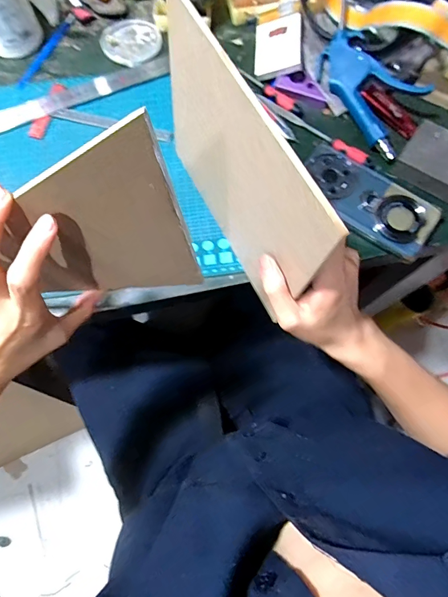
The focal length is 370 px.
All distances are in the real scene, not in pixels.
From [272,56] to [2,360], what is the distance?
0.463 m

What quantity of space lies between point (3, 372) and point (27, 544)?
102.0 cm

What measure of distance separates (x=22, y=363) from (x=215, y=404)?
0.964 ft

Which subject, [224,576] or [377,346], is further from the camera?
[377,346]

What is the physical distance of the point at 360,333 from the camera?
34.4cm

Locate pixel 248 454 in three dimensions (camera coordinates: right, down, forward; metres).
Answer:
(0.024, 0.156, 0.367)

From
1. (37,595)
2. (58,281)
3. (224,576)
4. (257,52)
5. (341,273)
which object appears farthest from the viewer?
(37,595)

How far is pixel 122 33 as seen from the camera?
503 mm

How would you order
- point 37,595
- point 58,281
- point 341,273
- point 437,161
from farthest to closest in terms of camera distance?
point 37,595
point 437,161
point 58,281
point 341,273

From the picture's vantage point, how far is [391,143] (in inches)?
17.33

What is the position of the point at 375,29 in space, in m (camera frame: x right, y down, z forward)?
(0.179, -0.319, 0.435)

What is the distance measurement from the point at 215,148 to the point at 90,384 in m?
0.449

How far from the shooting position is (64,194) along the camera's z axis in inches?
8.87

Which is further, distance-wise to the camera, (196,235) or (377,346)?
(196,235)

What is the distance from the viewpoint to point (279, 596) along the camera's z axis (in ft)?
0.655

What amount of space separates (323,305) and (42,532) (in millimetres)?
1128

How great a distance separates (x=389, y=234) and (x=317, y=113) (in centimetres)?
19.2

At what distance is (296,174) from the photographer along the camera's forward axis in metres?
0.228

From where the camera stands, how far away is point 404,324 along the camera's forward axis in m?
1.292

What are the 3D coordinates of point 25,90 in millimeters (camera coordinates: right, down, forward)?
(-258, -271, 478)

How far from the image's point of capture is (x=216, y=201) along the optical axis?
38.6 cm

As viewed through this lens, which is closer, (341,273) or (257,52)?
(341,273)

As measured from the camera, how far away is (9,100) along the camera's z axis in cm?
47.6
